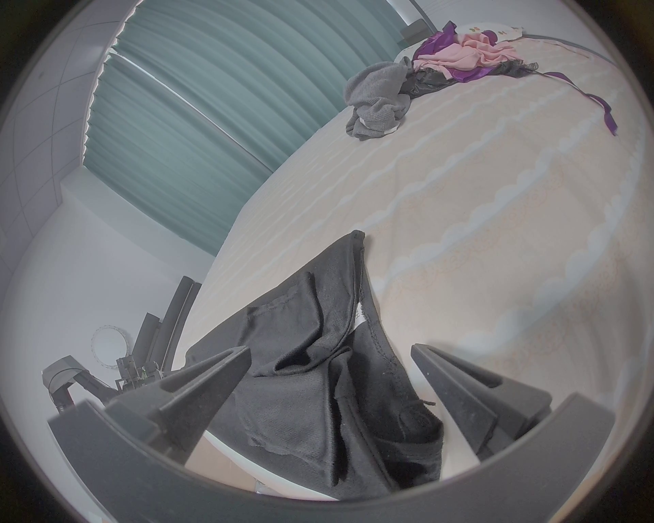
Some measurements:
From the look of it, the spot at pixel (168, 263) is 176.8 cm from the camera.
The image puts the spot at pixel (291, 220) at a depth of 35.9 cm.
Going straight from the spot at pixel (291, 220) to the spot at pixel (405, 398) covers 34.5 cm.
Looking at the spot at pixel (179, 360) and the spot at pixel (382, 247), what sits nearer the lens is the spot at pixel (382, 247).
The straight-line distance between the spot at pixel (179, 360) and the spot at pixel (382, 247) is 83.9 cm.
